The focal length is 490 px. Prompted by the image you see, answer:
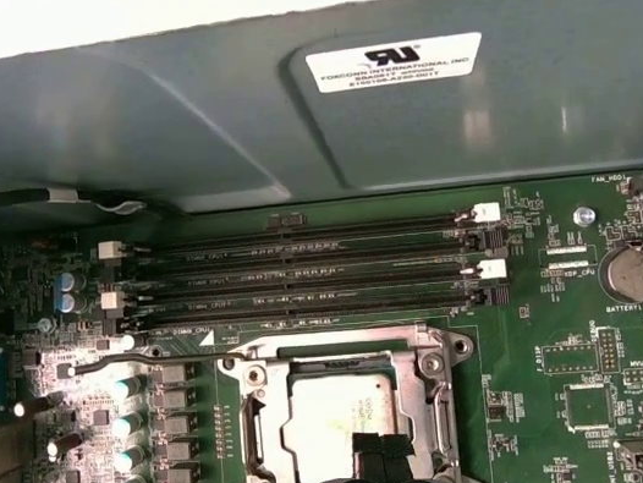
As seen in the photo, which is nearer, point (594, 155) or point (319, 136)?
point (319, 136)

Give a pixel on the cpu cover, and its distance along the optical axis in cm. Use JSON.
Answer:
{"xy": [433, 372], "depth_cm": 18.0}

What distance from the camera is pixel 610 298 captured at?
0.18 metres

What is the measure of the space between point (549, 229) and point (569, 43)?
0.12 metres

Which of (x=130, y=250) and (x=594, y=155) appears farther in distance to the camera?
(x=130, y=250)

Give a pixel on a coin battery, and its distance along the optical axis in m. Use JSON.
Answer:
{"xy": [633, 274], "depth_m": 0.173}

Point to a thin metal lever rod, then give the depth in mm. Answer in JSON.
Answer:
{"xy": [137, 357], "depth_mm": 205}

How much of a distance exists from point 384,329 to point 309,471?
6.2 cm

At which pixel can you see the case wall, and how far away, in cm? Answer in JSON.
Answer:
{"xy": [320, 133], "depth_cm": 12.3}

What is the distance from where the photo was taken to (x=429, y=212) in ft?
0.63

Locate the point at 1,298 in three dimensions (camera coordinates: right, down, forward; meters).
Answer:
(-0.143, 0.026, 0.220)

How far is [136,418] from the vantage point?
203mm

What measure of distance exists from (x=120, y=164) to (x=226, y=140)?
4.2cm

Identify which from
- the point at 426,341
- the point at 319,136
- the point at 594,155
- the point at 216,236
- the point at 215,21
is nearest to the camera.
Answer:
the point at 215,21

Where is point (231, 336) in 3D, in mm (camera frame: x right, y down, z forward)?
(-37, 40, 202)

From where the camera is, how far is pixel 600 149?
6.23 inches

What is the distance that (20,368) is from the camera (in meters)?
0.22

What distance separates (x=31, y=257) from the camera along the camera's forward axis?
221 mm

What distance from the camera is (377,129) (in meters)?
0.12

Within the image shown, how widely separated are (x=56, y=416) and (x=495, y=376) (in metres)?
0.19

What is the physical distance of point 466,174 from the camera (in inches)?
7.14
